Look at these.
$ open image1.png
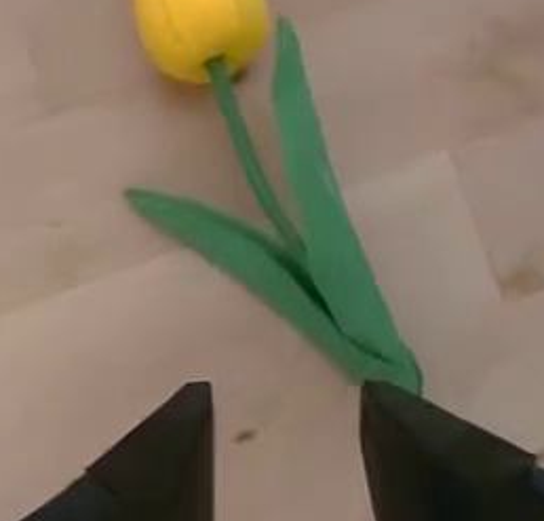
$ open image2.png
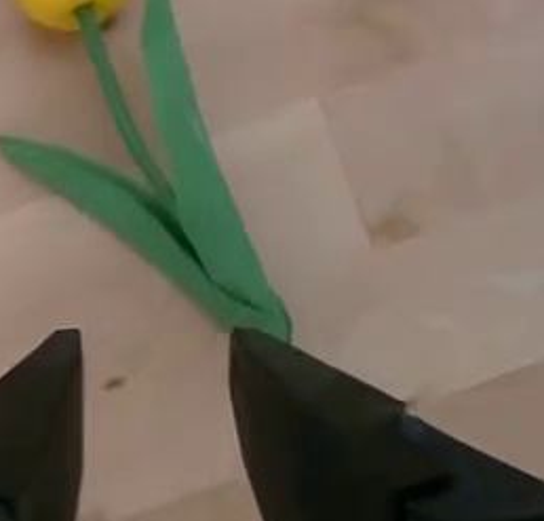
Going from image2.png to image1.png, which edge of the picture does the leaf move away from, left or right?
Left.
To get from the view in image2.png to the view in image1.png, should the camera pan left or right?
Left.
